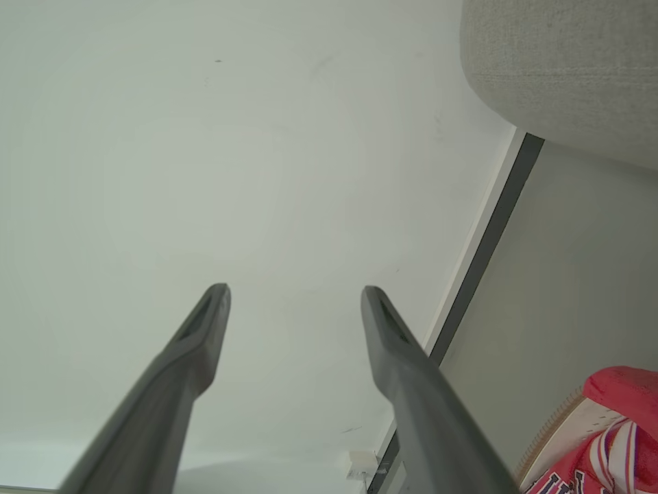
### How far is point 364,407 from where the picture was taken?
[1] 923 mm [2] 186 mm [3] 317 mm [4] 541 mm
1

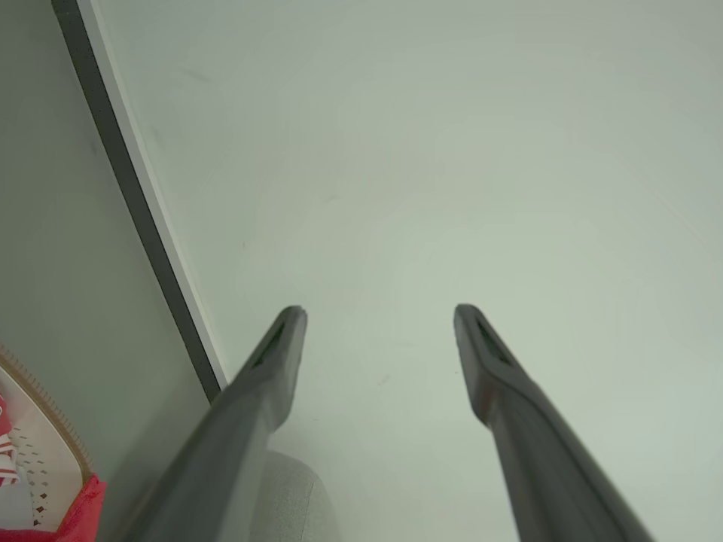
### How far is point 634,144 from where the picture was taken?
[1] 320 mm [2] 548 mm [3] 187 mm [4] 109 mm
2

